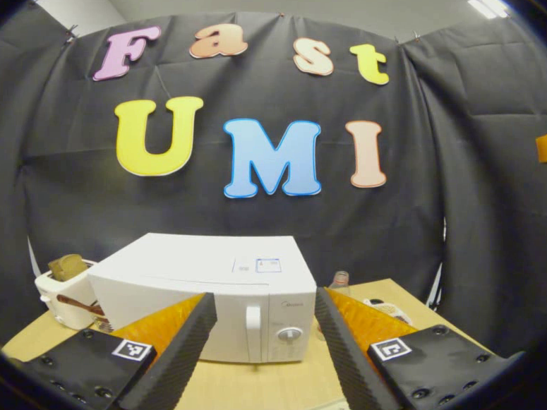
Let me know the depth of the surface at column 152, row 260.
16.3 in

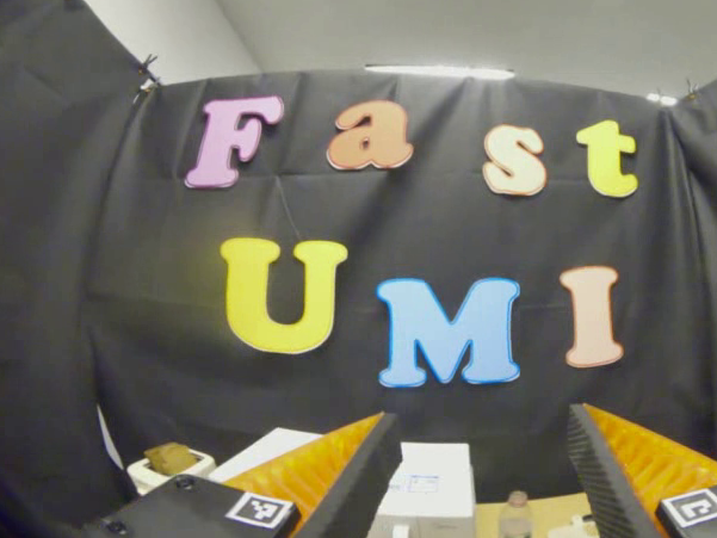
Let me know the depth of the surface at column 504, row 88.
41.7 in

